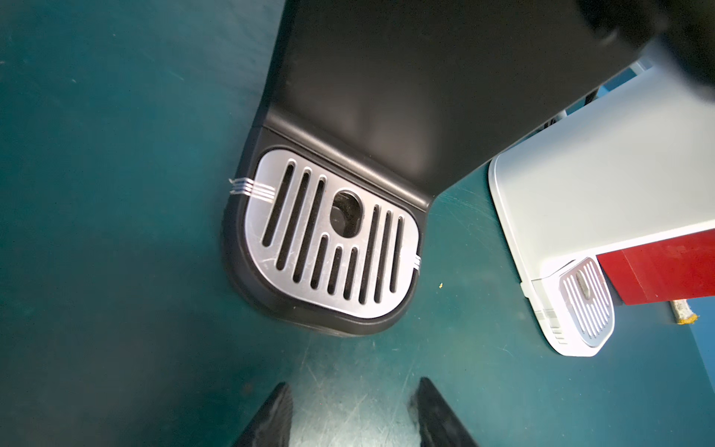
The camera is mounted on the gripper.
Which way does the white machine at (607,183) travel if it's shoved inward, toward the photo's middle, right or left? Left.
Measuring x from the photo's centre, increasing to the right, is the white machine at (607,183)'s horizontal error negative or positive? Positive.
